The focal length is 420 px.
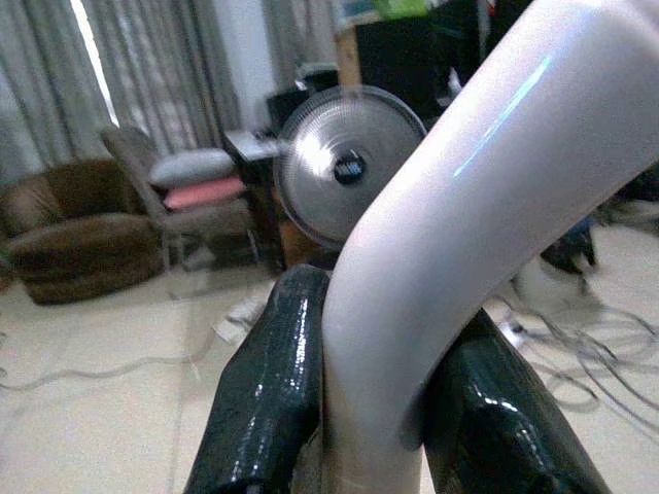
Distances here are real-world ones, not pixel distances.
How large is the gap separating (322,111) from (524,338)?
0.815m

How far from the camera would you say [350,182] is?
1075 millimetres

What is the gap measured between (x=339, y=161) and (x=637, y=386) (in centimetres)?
88.8

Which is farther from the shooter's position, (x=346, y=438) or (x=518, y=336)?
(x=518, y=336)

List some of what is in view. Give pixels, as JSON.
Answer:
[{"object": "pale handle", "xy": [463, 197]}]

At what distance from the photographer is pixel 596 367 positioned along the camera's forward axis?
1030 mm

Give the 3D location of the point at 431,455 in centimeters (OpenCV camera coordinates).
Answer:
(1.7, 3.4, 6.7)

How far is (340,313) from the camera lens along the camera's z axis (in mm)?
66

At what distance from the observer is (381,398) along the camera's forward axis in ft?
0.214

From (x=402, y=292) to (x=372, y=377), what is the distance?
0.048 ft

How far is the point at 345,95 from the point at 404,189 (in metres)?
1.049

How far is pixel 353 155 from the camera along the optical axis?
1.064 meters

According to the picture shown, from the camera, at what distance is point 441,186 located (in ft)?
0.194

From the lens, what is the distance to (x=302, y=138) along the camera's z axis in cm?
108.4

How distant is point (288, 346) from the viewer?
60 millimetres

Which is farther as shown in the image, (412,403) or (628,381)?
(628,381)

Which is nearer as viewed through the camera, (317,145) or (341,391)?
(341,391)

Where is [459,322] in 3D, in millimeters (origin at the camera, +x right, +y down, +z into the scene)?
(20, 12, 63)
